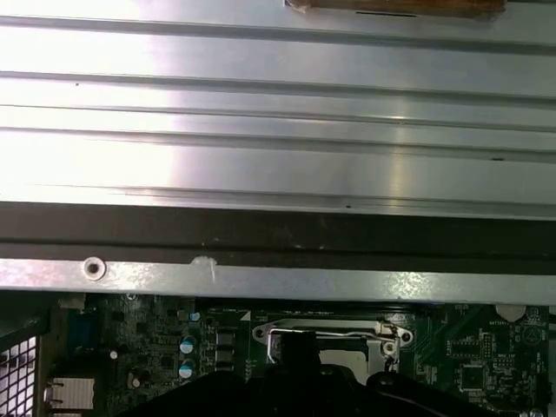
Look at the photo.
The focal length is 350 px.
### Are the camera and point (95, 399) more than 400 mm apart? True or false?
false

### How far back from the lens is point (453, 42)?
252 mm

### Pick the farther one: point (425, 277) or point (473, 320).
point (473, 320)

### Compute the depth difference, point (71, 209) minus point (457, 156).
-183 mm

